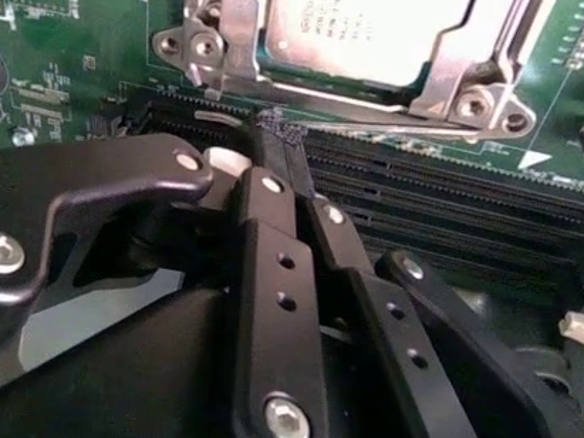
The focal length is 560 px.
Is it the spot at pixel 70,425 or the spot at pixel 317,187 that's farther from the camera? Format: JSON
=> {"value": "spot at pixel 317,187"}
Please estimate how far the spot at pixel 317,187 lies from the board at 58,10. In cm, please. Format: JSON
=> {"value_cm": 9.2}
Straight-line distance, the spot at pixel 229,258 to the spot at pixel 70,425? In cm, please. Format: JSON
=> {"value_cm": 4.1}
